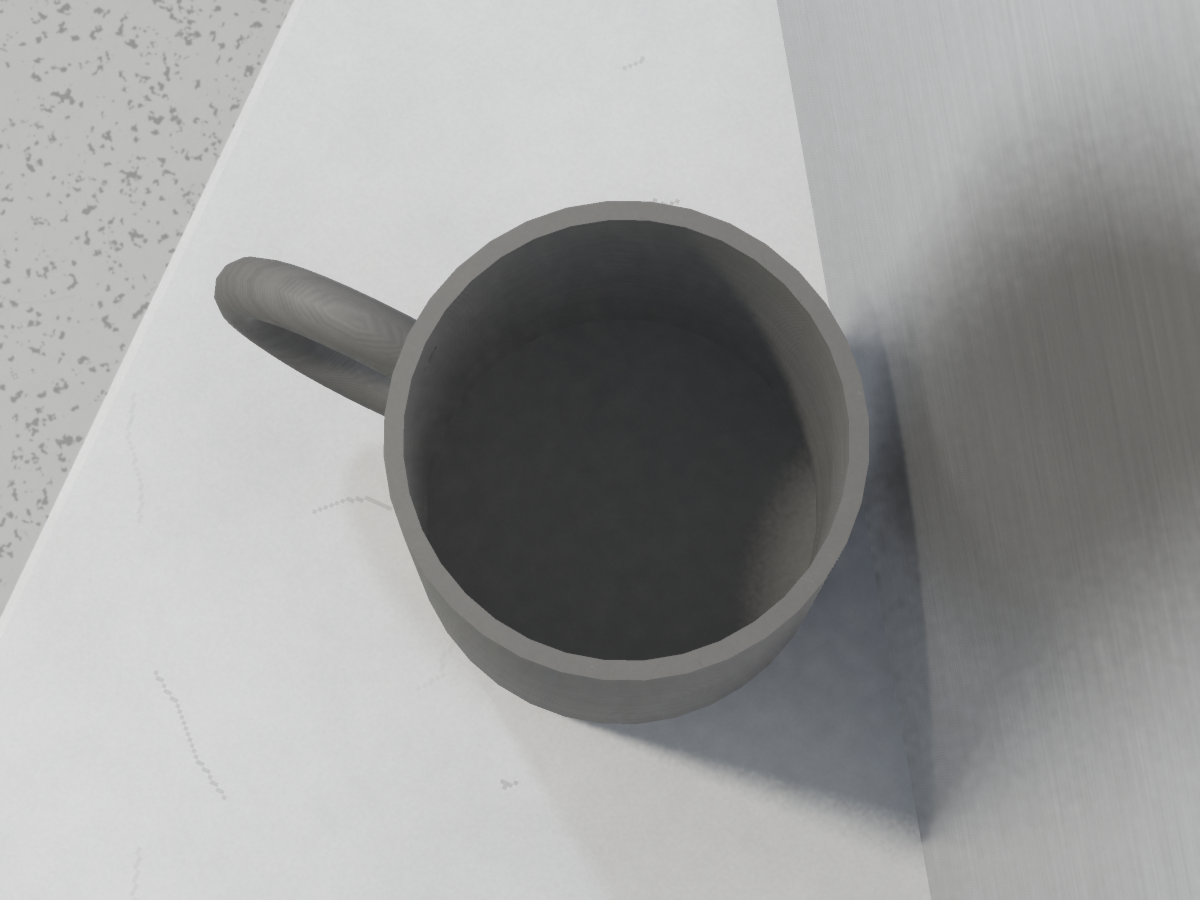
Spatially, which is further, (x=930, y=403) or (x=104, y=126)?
(x=104, y=126)

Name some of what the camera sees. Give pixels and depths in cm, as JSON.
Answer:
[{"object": "mug", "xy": [599, 447], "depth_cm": 61.8}]

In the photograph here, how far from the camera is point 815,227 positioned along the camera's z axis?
0.629 m

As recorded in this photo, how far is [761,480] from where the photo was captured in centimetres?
61.7

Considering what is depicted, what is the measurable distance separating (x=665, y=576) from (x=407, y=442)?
81 millimetres

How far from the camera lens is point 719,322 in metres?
0.602

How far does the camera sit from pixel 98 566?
2.030 feet

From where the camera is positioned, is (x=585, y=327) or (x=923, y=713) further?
(x=585, y=327)

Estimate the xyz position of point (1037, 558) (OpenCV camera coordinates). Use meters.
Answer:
(0.052, 0.013, 0.422)

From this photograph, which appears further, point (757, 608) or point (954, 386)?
point (757, 608)

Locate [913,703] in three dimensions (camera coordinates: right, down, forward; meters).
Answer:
(0.052, 0.042, 0.589)

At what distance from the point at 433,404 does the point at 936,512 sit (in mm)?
104

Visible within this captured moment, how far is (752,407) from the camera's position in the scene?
0.619m

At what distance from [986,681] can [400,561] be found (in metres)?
0.159

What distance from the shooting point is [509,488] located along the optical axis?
24.29 inches

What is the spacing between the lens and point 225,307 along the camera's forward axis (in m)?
0.568

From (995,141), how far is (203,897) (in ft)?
0.857

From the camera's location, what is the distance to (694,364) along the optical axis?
2.036ft
